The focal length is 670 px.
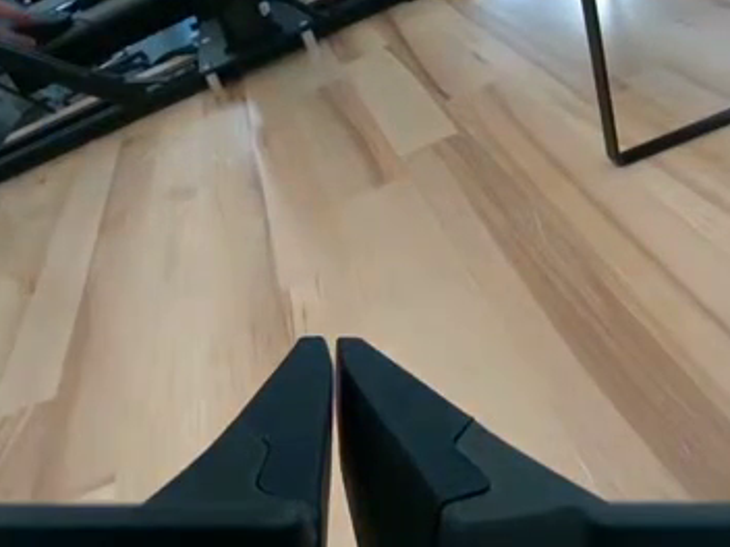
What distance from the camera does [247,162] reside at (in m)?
0.514

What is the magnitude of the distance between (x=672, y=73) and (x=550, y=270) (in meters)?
0.176

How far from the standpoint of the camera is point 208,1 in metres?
0.680

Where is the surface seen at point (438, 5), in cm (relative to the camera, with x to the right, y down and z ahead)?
(6.9, -25.7, 64.9)

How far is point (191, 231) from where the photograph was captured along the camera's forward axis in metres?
0.460

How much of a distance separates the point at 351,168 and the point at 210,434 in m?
0.216

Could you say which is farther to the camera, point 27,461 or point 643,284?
point 27,461

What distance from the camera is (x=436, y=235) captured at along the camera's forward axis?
0.365 metres

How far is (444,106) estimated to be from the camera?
18.78 inches

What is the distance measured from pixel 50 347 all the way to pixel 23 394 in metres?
0.039

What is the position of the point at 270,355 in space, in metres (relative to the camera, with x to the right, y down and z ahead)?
(-0.048, 0.040, 0.332)

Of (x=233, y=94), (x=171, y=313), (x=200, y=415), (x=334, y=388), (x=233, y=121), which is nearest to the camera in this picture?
(x=334, y=388)

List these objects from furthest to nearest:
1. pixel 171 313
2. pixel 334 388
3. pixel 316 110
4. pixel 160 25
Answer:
pixel 160 25
pixel 316 110
pixel 171 313
pixel 334 388

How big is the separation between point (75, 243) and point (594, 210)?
37.8 cm

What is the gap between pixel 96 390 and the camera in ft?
1.162

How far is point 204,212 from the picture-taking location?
1.565 feet

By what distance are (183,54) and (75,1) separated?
0.365m

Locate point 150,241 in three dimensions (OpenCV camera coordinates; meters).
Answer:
(-0.155, -0.023, 0.470)

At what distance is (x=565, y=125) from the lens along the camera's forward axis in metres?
0.407

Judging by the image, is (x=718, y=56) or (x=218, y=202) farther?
(x=218, y=202)

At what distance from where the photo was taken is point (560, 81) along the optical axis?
45.0 cm

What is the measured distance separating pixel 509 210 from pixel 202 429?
0.191m

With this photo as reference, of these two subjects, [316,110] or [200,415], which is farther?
[316,110]
